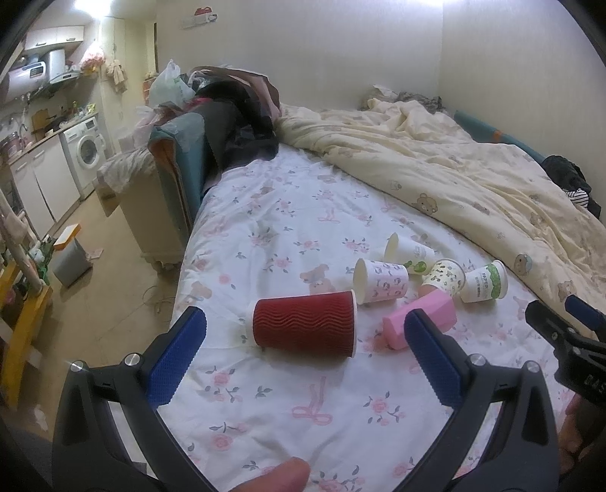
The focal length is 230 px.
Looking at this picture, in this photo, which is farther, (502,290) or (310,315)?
(502,290)

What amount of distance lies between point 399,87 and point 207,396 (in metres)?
1.874

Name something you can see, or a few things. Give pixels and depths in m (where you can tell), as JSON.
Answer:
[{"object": "washing machine", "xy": [85, 151]}, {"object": "teal chair", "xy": [182, 166], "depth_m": 0.426}, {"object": "grey bin", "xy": [69, 257]}, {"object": "floral bed sheet", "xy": [288, 227], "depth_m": 0.479}, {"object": "red ribbed cup", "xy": [305, 327], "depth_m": 0.246}]

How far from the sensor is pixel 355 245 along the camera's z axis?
45.2cm

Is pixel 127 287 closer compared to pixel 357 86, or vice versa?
pixel 127 287

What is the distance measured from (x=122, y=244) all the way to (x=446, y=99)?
2.418 meters

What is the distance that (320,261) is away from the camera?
410 mm

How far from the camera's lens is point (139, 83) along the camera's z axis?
191.5cm

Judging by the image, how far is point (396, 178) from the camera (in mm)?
562

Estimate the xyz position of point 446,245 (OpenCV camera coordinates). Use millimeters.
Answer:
(304, 5, 435)

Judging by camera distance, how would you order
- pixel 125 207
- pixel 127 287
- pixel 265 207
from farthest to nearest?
pixel 127 287 > pixel 125 207 > pixel 265 207

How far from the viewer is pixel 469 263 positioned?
391 mm

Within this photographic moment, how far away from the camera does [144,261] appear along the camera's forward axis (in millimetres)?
1006

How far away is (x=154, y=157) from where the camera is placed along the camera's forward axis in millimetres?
391

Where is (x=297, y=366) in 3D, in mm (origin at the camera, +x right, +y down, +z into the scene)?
(-9, 156, 265)

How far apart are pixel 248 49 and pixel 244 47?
0.033 metres

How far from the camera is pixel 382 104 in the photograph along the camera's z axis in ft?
3.673

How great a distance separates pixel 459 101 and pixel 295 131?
1289 millimetres
